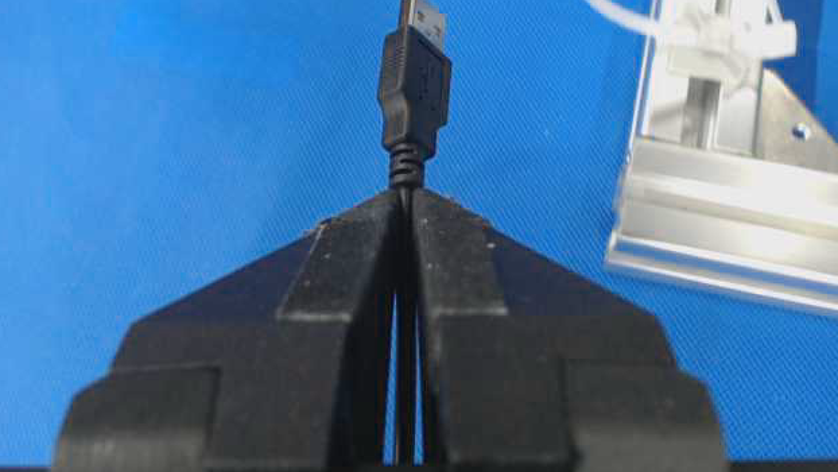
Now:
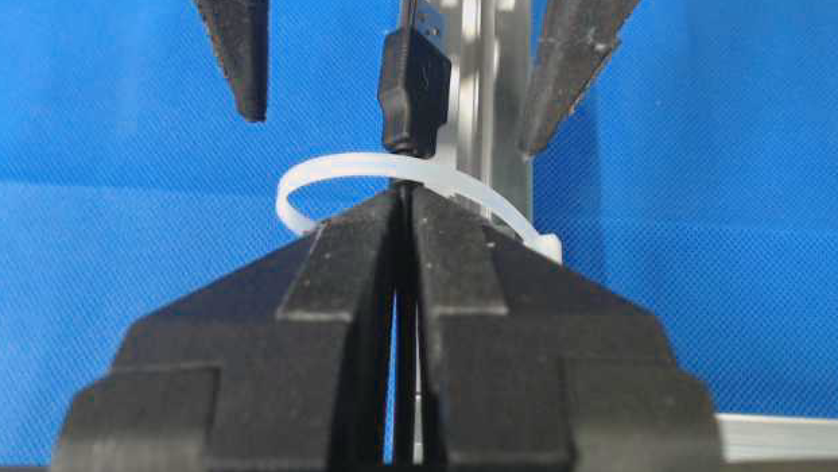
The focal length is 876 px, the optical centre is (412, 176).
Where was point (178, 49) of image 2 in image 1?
out of view
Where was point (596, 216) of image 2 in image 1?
[817, 42]
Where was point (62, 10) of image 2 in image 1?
out of view
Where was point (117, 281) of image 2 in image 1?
hidden
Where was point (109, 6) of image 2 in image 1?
out of view
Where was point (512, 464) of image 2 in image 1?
on the gripper
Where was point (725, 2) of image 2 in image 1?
out of view
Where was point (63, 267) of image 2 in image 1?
[349, 30]
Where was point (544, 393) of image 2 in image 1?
on the gripper
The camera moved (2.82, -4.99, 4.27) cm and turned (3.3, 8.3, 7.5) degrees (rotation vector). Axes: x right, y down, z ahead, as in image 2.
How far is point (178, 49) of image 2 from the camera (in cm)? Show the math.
Same point in image 1: out of view, so can't triangulate
Depth by eye ~ 26.9 cm
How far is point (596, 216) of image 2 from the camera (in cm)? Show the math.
Same point in image 1: (817, 42)
Lens distortion: small
Without the rotation = (817, 42) rotated by (-3.3, -8.3, -7.5) degrees = (653, 58)
Shift in y = 58 - 216 = -158 px
Pixels from centre = 58 - 176 = -118 px
Depth = (focal length * move down - pixels from centre * move ahead) / shift = (876 * (-4.99) - (-118) * 4.27) / (-158) = (-4371.24 - (-503.86)) / (-158) = -3867.38 / (-158) = 24.5 cm
